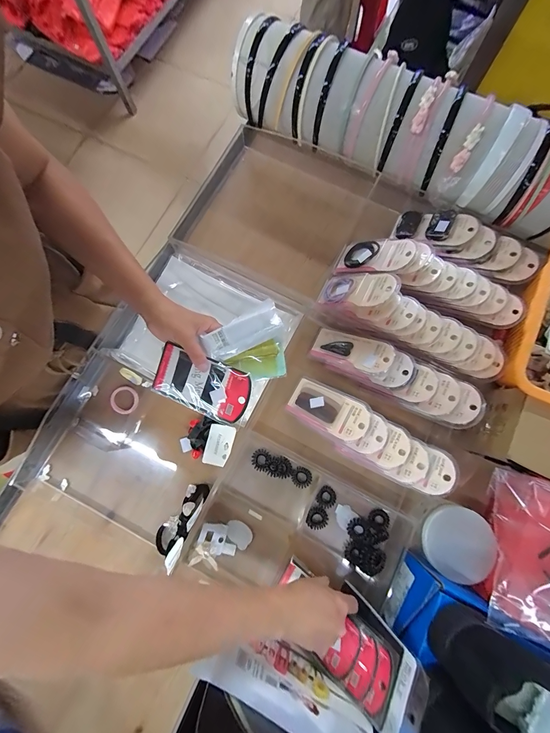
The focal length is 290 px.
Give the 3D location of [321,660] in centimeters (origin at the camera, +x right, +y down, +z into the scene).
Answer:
(6.4, 40.1, 40.1)

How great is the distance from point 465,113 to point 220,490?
0.71 m

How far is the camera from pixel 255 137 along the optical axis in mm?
617

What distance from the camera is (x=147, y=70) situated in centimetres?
158.6

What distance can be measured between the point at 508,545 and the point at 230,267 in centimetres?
56.1

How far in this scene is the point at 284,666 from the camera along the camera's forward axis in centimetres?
37.7

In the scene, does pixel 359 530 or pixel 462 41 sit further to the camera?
pixel 462 41

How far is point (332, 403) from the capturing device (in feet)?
1.54

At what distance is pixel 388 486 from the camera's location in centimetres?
49.1

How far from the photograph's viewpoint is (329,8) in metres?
1.08

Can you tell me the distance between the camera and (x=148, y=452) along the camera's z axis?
1.683ft

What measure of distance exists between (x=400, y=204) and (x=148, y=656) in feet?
2.48

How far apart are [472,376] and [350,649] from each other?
1.422ft

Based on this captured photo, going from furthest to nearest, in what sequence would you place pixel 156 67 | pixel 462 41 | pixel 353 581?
pixel 156 67
pixel 462 41
pixel 353 581

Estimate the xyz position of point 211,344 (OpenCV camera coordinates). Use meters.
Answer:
(-0.085, -0.030, 0.397)

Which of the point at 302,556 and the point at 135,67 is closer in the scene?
the point at 302,556

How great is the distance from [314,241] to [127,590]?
23.21 inches

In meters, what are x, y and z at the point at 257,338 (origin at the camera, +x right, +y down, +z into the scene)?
(-0.024, -0.037, 0.393)

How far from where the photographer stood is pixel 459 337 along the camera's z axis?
0.46 metres

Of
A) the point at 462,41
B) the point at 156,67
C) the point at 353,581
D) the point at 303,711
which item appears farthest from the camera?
the point at 156,67

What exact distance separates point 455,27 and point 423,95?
155.3cm

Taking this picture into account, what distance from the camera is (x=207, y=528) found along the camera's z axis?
0.47 meters

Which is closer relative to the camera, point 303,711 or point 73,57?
point 303,711
